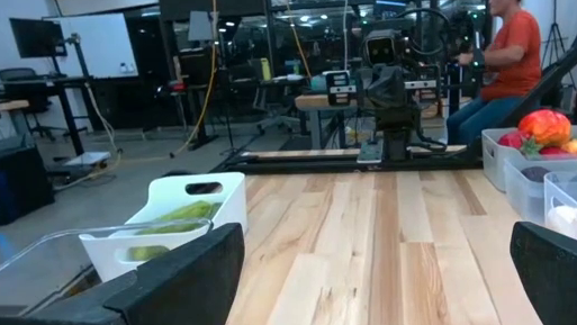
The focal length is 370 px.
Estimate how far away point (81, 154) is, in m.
4.11
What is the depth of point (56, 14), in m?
4.10
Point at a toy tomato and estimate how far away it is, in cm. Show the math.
Location: (544, 124)
Endpoints: (544, 110), (544, 145)
Span in pixels = 145 - 110 = 35 px
Actual span ≈ 5.8 cm
Distance from the camera = focal length * actual span / span in pixels = 370 * 5.8 / 35 = 61.3 cm
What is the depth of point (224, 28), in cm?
383.1
